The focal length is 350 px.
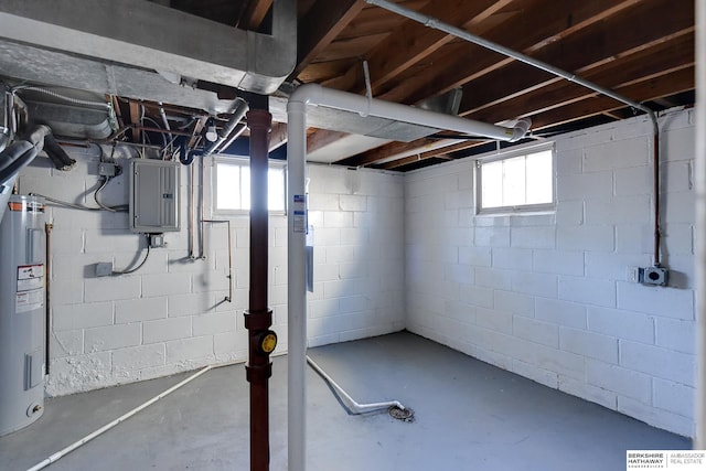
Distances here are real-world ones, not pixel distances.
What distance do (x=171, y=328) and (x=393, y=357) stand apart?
215 cm

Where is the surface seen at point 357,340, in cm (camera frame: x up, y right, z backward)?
(-125, 6, -419)

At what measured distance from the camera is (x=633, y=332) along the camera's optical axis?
2.48 m

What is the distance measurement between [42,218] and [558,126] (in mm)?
4003

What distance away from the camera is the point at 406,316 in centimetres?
458

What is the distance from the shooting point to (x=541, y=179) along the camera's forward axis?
10.1 feet

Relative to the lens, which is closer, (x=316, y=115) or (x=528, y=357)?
(x=316, y=115)

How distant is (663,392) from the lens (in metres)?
2.33

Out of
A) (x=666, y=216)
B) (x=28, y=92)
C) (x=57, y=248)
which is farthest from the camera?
(x=57, y=248)

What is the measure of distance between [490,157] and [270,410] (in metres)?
2.99

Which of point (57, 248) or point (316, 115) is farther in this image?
point (57, 248)

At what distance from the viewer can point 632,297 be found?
2484 mm

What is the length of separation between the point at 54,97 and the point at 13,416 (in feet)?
6.80

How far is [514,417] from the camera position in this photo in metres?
2.48

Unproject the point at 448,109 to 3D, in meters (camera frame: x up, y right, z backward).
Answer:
(0.80, 0.61, -2.25)

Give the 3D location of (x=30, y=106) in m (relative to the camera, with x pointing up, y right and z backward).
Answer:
(0.78, -1.94, -2.11)

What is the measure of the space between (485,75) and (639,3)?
825mm

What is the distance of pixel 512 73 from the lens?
6.88 ft

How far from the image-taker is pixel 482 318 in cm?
357

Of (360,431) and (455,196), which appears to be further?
(455,196)

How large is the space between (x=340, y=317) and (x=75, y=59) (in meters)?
3.36

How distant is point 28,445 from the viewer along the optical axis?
84.7 inches

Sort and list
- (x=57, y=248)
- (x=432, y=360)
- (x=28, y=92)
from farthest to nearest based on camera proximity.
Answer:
(x=432, y=360) > (x=57, y=248) > (x=28, y=92)
